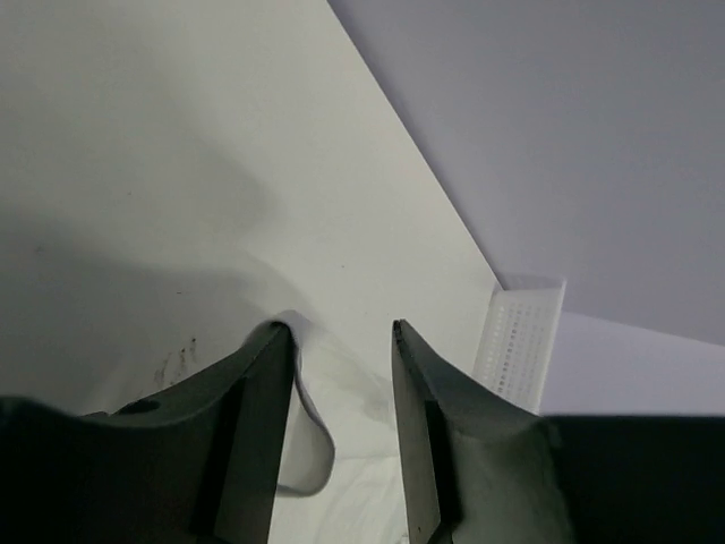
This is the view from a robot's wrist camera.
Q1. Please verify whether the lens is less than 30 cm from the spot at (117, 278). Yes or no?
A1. yes

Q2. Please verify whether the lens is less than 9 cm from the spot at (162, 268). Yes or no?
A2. no

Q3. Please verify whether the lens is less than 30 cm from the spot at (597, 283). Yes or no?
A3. no

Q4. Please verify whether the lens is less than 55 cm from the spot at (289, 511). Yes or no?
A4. yes

